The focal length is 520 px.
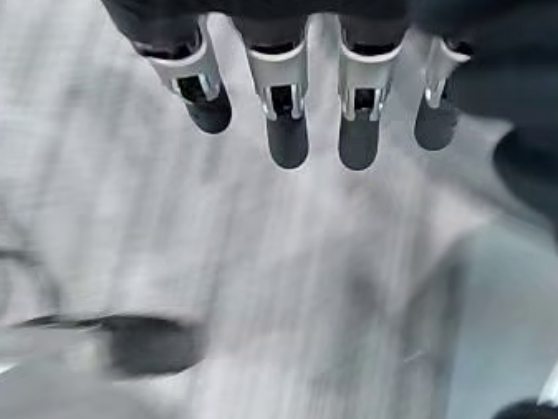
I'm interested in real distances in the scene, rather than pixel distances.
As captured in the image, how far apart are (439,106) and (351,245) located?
457 millimetres

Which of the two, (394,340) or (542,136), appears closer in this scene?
(542,136)

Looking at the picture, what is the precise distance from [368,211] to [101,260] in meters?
0.301

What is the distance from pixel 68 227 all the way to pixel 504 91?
54.4cm

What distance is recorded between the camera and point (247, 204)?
59.0cm

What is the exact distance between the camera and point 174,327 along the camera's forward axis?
561 millimetres

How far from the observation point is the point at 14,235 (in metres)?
0.542

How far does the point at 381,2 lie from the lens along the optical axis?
91mm

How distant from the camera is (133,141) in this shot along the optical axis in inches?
22.53

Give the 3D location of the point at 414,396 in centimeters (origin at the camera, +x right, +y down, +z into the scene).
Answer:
(16.1, 22.2, 59.3)

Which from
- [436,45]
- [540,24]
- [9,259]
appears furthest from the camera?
[9,259]

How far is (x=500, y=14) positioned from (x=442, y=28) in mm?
10

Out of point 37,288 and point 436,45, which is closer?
point 436,45

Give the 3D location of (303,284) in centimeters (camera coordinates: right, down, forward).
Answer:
(3.0, 8.7, 59.3)

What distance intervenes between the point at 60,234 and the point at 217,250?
15.6 cm

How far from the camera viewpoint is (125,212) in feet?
1.848

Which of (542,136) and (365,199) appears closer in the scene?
(542,136)

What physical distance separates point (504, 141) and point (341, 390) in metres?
0.561

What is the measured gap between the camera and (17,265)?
540 mm

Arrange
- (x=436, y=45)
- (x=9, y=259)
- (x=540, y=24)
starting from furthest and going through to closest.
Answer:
1. (x=9, y=259)
2. (x=436, y=45)
3. (x=540, y=24)

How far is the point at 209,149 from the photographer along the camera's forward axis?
588mm

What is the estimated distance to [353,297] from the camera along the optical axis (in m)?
0.605

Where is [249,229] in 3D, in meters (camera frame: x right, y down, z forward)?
(-0.032, 0.023, 0.588)
